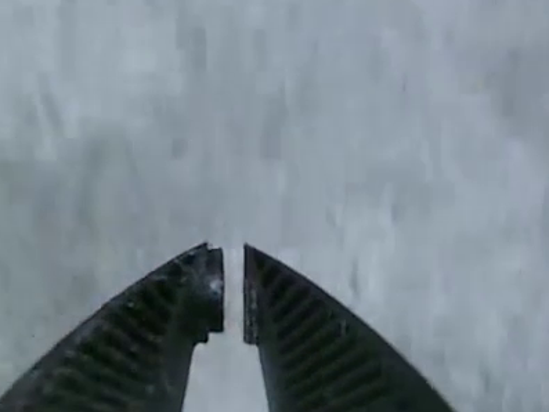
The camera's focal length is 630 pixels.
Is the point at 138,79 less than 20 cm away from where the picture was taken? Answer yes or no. No.
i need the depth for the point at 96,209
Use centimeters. Around 25.8 cm.
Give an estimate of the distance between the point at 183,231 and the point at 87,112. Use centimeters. Around 6.1 cm.
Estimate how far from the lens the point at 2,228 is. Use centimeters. Around 26.2 cm.
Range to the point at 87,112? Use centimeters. Around 24.6 cm.
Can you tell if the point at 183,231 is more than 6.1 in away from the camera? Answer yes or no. Yes.
